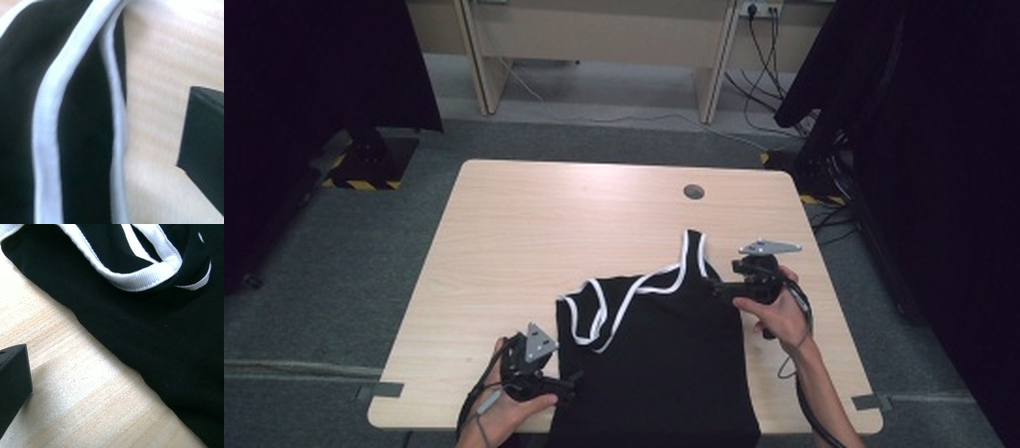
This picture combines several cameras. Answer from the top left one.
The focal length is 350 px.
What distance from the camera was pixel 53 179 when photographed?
13.9 cm

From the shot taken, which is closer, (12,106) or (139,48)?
(12,106)

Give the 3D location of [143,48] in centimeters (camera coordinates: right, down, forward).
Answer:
(1.5, -3.2, 18.2)

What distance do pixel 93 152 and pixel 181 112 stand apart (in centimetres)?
4.5

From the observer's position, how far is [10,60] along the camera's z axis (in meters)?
0.159

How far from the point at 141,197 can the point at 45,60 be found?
74 millimetres

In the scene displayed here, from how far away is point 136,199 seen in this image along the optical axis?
5.77 inches

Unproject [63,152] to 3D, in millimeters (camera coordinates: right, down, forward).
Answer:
(-21, 17, 147)

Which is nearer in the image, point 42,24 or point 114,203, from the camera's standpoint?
point 114,203

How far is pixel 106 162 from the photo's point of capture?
0.491ft

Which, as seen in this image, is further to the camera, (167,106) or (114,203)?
(167,106)

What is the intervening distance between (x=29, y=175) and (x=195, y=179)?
2.66 inches

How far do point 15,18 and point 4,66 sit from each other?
26 millimetres

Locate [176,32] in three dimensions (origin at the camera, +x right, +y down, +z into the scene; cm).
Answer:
(3.2, -4.1, 18.9)

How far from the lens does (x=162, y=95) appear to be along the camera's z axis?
17.0 cm

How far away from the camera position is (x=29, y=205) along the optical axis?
0.136m

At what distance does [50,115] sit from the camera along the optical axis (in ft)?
0.488

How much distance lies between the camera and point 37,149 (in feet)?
0.470

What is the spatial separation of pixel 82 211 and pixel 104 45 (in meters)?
0.077

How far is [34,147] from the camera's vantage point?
144 millimetres

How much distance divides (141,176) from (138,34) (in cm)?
7.5
